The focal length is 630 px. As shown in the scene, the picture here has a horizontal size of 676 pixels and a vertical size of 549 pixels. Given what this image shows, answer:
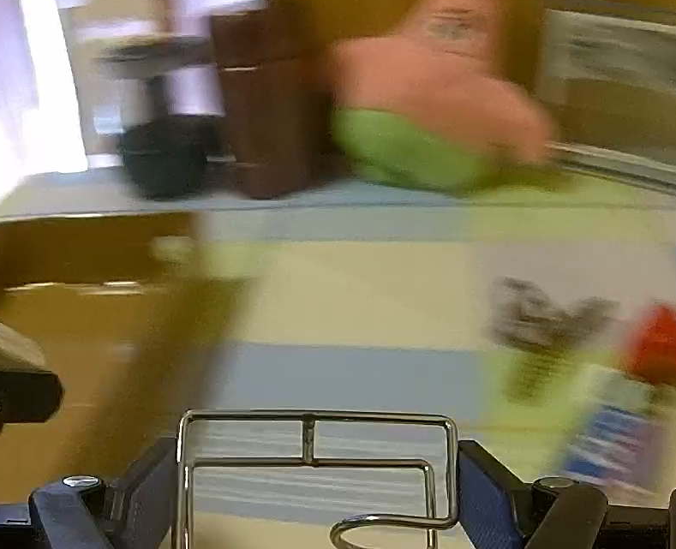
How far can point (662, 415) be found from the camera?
0.28 metres

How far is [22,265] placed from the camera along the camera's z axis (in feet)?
1.69

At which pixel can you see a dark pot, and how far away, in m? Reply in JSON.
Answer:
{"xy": [165, 144], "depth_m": 0.645}

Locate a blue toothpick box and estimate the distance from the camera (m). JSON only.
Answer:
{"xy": [611, 435], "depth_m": 0.286}

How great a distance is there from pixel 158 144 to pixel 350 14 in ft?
0.81

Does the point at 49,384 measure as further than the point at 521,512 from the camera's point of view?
Yes

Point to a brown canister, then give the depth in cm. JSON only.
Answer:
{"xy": [264, 101], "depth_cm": 60.5}

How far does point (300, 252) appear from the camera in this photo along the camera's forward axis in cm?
54.0

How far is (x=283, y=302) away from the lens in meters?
0.48

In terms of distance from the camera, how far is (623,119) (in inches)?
22.92

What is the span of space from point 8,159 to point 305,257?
1543 millimetres

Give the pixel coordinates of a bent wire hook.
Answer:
[309, 463]

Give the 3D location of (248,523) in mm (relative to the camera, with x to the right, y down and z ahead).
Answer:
(-45, 125, 303)

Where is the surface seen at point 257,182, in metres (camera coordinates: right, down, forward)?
(-0.081, -0.093, 0.641)

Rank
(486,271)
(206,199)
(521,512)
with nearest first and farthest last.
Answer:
(521,512)
(486,271)
(206,199)

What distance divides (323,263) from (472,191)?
18.1 centimetres

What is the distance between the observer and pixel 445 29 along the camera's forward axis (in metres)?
0.58

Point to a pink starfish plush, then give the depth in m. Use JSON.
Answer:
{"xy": [439, 84], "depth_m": 0.553}

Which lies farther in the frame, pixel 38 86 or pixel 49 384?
pixel 38 86

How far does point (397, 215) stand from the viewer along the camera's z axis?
0.58m

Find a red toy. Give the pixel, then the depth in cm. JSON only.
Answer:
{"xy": [667, 345], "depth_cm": 32.9}

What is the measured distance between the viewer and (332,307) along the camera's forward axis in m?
0.47

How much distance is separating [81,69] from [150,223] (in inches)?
43.19
